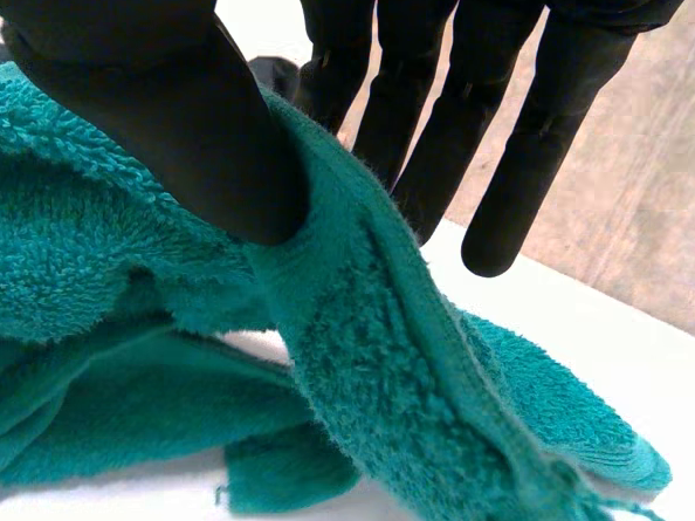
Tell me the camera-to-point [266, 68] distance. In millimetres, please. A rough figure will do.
484
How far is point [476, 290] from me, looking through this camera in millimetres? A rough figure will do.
464
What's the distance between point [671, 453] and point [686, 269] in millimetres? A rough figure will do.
349
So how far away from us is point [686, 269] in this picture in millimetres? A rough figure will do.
544
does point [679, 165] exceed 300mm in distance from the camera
yes
